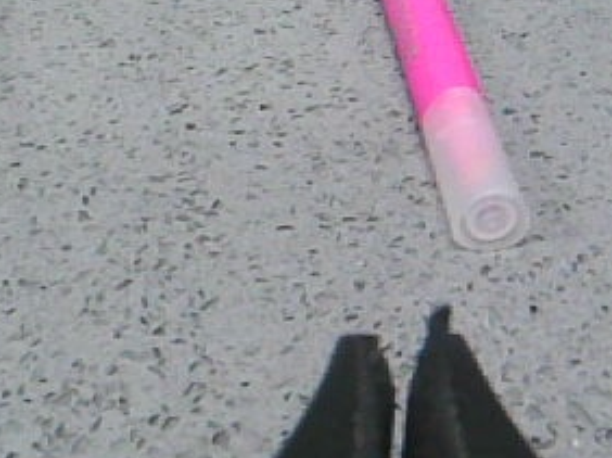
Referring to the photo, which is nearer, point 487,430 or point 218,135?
point 487,430

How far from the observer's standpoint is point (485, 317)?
190 millimetres

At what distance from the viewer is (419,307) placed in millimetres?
192

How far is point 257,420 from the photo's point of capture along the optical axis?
17.3 cm

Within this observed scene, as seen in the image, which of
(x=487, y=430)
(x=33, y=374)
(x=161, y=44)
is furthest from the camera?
(x=161, y=44)

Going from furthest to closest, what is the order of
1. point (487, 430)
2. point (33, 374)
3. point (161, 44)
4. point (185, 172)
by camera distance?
point (161, 44) > point (185, 172) > point (33, 374) > point (487, 430)

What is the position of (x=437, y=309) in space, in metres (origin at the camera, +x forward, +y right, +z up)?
(0.191, 0.023, -0.014)

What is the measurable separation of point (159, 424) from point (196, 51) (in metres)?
0.111

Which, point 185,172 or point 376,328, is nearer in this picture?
point 376,328

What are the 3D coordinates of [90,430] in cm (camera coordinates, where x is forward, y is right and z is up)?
(17.3, -3.3, -3.0)

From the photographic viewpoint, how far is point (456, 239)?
0.674 feet

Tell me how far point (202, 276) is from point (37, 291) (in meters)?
0.028

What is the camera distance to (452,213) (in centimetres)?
20.8

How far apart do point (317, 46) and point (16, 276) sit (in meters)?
0.097

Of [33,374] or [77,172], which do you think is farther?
[77,172]

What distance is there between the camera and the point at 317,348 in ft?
0.606

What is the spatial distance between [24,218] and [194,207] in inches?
1.24

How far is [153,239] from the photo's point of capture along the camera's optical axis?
0.206m

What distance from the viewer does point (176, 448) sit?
0.170 metres

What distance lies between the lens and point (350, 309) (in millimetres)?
191

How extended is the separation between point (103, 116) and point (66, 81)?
17 mm

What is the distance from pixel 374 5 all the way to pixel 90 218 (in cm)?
10.4

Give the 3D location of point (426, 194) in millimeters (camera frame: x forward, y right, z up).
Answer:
(216, 24, 7)
